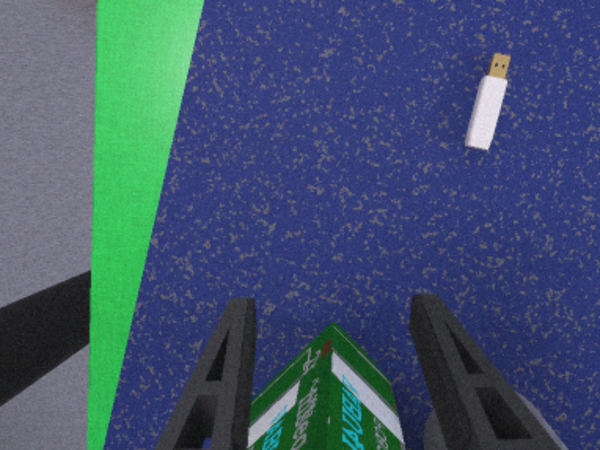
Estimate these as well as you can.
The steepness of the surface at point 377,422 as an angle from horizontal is 90 deg.
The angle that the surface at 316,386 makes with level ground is 90 deg.
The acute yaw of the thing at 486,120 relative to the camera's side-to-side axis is 77 deg.
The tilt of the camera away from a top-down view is 9 deg.
